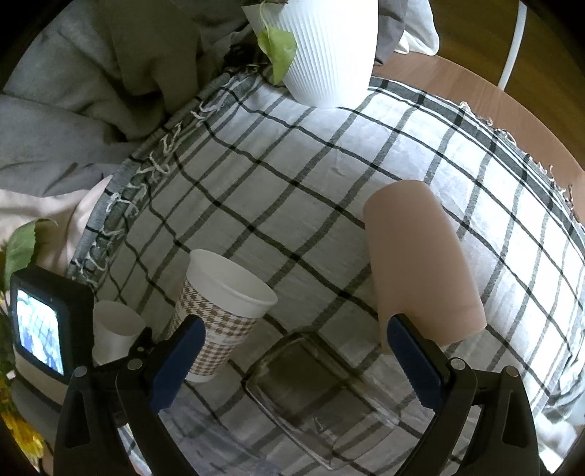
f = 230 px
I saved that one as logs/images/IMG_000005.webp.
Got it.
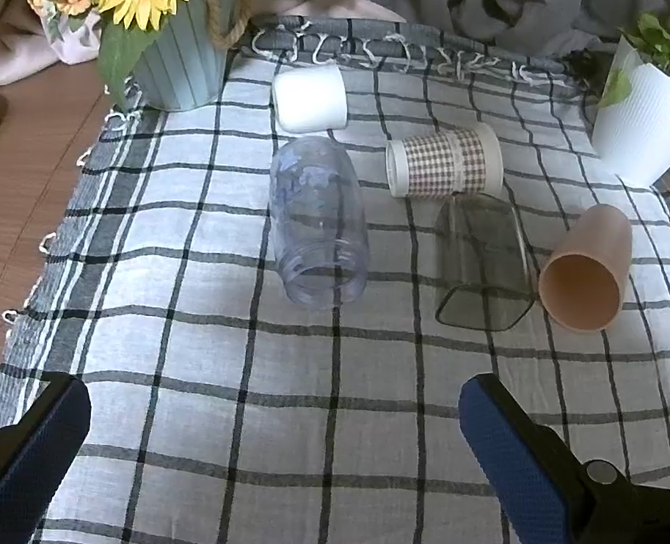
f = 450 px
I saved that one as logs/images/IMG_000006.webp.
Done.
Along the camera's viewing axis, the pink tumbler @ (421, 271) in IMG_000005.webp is 0.110 m out.
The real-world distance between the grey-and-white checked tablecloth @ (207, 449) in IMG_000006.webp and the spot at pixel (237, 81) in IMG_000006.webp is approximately 0.415 m.
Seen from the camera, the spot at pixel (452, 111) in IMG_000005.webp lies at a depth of 0.191 m.
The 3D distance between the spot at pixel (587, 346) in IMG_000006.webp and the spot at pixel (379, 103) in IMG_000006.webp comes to 0.340 m.
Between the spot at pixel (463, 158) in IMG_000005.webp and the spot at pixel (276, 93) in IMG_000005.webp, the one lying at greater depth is the spot at pixel (276, 93) in IMG_000005.webp.
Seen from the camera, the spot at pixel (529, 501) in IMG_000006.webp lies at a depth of 0.075 m.
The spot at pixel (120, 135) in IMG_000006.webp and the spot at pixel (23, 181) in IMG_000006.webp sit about 0.117 m from each other.
